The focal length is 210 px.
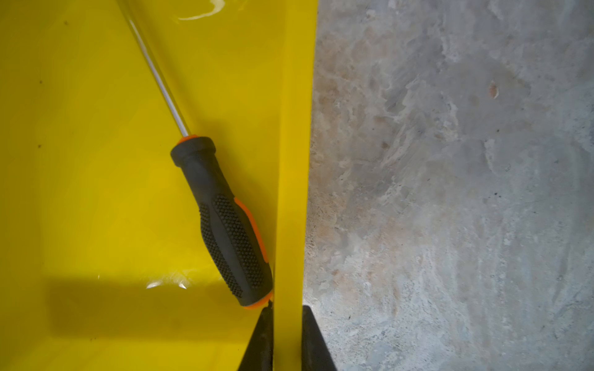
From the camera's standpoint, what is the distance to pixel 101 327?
0.451 ft

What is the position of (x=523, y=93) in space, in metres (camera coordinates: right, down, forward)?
(0.169, -0.067, 0.150)

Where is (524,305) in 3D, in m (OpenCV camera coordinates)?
(0.183, 0.083, 0.162)

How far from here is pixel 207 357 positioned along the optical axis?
0.442 feet

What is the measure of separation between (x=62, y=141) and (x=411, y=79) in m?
0.230

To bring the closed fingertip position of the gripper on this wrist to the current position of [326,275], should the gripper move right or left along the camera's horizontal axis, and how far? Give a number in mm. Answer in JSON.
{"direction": "right", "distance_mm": 26}

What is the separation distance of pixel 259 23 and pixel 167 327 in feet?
0.634

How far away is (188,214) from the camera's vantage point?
0.134 meters

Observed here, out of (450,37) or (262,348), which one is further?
(450,37)

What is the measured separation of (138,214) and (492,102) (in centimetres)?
25.3

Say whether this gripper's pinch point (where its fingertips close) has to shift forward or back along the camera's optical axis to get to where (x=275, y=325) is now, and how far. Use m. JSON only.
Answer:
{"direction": "back", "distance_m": 0.024}

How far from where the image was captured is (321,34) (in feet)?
0.464

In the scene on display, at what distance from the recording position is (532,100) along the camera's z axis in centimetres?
15.1

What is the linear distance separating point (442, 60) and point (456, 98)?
2.7cm

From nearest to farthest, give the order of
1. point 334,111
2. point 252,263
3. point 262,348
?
point 262,348 → point 252,263 → point 334,111

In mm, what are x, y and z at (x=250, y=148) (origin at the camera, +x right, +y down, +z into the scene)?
(-26, -26, 137)

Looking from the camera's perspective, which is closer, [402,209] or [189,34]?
[189,34]

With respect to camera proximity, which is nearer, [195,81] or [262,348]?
[262,348]

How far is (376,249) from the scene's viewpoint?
0.506 feet

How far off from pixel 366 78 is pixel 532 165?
0.139m

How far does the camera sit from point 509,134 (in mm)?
152

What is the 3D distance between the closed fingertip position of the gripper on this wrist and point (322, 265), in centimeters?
6.3

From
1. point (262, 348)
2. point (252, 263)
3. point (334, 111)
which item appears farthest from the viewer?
point (334, 111)

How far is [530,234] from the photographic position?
158 mm

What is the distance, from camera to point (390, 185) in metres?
0.151

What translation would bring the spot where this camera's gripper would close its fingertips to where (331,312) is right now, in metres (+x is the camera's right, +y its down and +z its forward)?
(0.030, 0.034, 0.061)

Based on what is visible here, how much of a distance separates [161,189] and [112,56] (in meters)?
0.078
